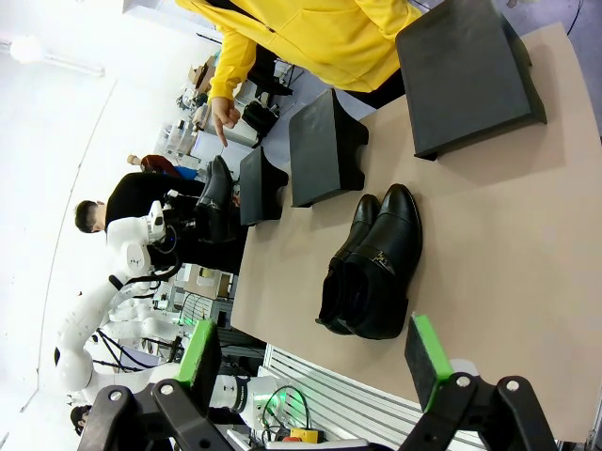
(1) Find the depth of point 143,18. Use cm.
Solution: 340.5 centimeters
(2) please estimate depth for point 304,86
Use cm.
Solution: 382.3 centimeters
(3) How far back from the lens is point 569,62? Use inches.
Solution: 13.1 inches
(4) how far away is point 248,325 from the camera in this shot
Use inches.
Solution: 42.4 inches
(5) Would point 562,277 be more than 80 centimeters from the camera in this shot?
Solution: No
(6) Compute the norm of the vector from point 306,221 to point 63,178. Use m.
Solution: 5.411 meters
